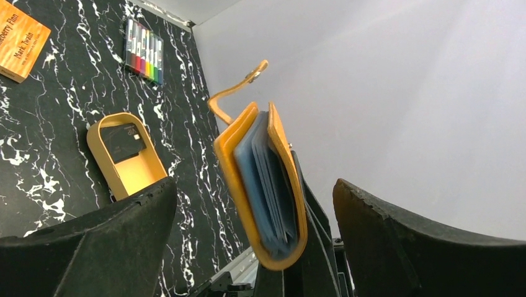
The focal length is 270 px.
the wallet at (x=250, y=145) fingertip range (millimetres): 33
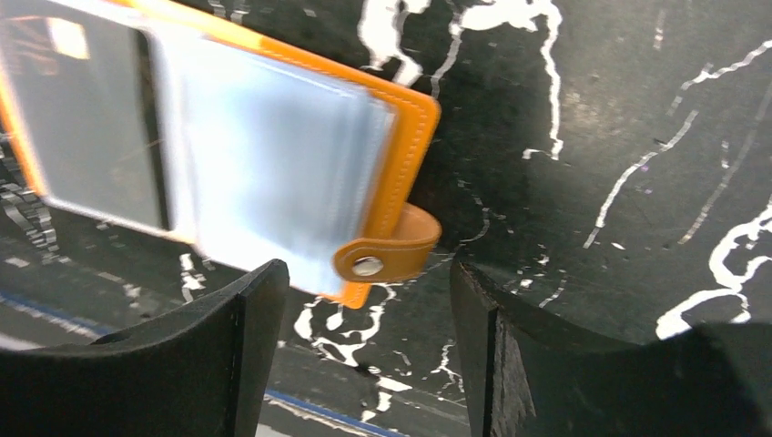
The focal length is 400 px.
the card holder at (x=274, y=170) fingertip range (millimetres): 49
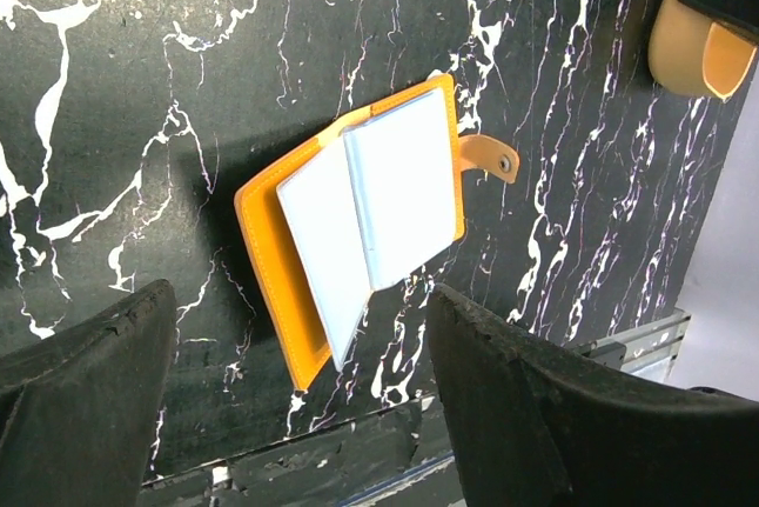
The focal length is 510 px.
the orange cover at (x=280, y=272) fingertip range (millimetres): 60
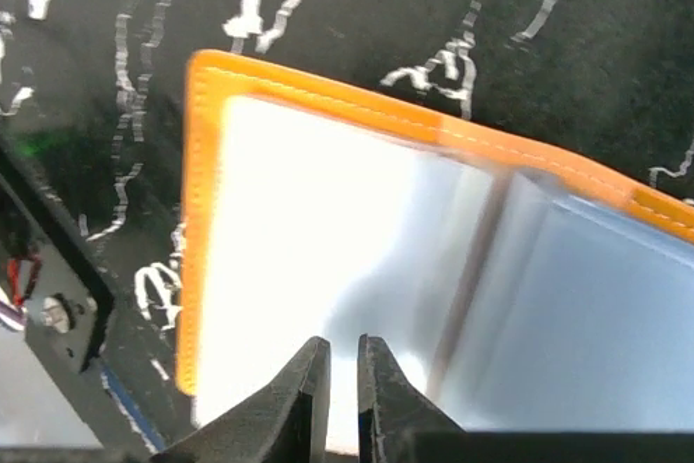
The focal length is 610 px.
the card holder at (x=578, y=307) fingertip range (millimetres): 58
